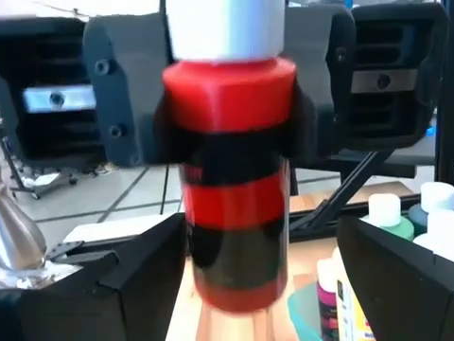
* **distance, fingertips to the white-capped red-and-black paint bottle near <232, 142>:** 4.7cm
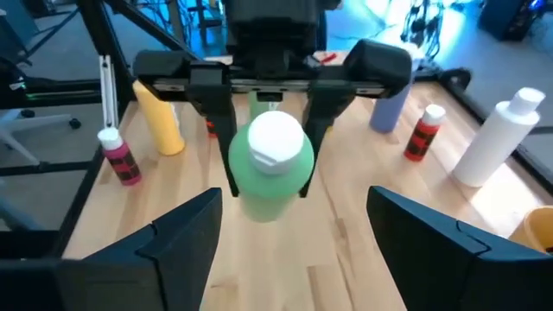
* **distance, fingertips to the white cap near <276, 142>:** 3.5cm
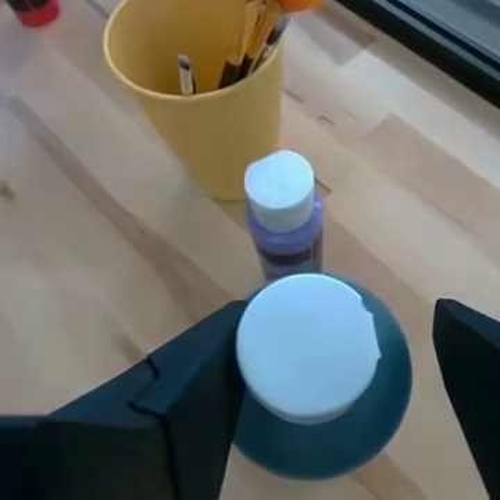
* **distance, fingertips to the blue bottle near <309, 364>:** 2.9cm
